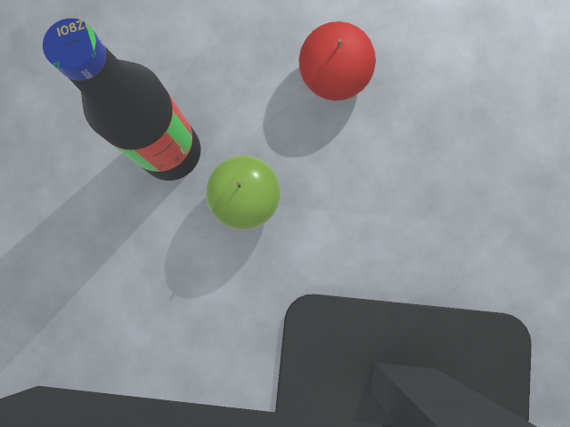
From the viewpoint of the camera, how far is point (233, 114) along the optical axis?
0.54 m

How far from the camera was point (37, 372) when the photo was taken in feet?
1.67

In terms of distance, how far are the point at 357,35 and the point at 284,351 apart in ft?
0.94

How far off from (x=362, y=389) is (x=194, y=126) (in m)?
0.29

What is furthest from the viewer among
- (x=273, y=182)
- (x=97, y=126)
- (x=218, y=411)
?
(x=273, y=182)

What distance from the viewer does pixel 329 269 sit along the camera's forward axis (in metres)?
0.51

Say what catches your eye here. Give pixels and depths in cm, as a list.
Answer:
- bottle (124, 101): 36.3 cm

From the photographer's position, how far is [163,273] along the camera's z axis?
51.8cm

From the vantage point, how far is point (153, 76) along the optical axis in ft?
1.30

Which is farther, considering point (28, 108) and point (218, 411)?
point (28, 108)

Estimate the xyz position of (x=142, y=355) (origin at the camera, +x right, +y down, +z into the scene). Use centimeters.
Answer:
(-13.1, 13.1, 50.8)

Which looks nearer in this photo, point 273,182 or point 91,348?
point 273,182

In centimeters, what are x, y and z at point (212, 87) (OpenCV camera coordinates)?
(-7.1, -12.4, 54.3)

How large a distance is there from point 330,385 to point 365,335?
0.175 ft

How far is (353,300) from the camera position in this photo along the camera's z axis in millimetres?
499

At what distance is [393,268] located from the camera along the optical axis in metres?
0.51

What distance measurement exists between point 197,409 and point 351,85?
29.7 centimetres

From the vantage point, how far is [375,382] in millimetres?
466
